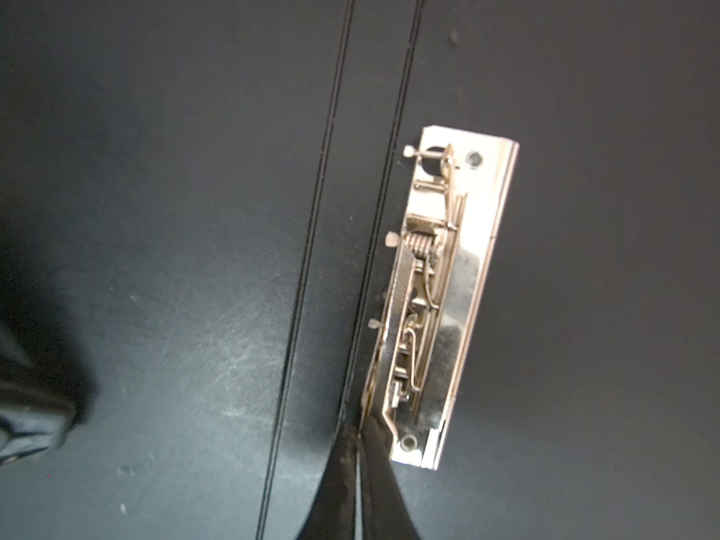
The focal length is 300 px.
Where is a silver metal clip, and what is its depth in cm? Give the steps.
Pixel: (464, 164)
Endpoints: (390, 284), (477, 306)
Span in the image = √((477 − 390)² + (306 − 284)²) = 90 px
Real span ≈ 2.8 cm
Depth = focal length × real span ÷ span in the image = 300 × 2.8 ÷ 90 = 9.3 cm
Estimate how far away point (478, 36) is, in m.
0.090
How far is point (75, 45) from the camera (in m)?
0.091
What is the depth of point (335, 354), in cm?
10.4
